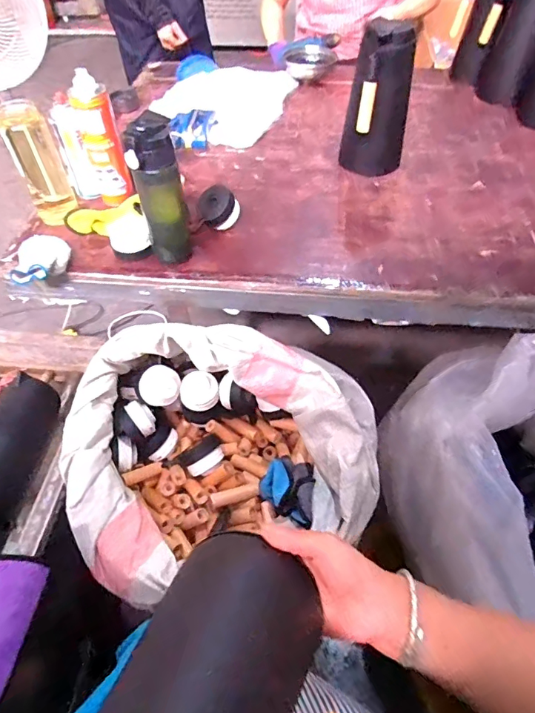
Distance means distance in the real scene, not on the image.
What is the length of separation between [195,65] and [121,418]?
104.0 centimetres

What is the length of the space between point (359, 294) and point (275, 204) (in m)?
0.249

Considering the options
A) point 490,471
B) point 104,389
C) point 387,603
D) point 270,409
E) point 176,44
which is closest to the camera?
point 387,603

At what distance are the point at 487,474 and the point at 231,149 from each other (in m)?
0.858

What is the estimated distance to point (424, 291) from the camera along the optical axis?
0.732 metres

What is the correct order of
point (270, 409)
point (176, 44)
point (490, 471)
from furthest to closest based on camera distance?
point (176, 44), point (270, 409), point (490, 471)

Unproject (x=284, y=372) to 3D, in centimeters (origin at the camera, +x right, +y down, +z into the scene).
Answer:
(2.8, 2.6, 72.4)

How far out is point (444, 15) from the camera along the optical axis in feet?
4.635

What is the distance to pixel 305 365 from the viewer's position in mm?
691

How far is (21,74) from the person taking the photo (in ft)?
3.823

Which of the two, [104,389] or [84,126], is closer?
[104,389]

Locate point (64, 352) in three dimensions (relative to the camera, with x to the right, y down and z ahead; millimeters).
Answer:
(-397, -8, 879)

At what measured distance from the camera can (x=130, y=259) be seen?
0.779 m

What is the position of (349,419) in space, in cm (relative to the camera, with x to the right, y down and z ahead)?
(12.3, 9.4, 67.6)

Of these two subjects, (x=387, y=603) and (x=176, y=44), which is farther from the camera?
(x=176, y=44)

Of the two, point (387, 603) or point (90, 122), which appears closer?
point (387, 603)

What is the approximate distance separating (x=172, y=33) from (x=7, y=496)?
1.491 m

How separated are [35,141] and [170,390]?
0.456m

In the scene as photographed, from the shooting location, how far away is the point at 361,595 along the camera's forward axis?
0.371 meters

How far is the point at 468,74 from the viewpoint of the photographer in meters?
1.187

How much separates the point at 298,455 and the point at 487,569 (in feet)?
1.056

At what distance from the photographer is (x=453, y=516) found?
67.5 cm

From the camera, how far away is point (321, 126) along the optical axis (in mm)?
1076
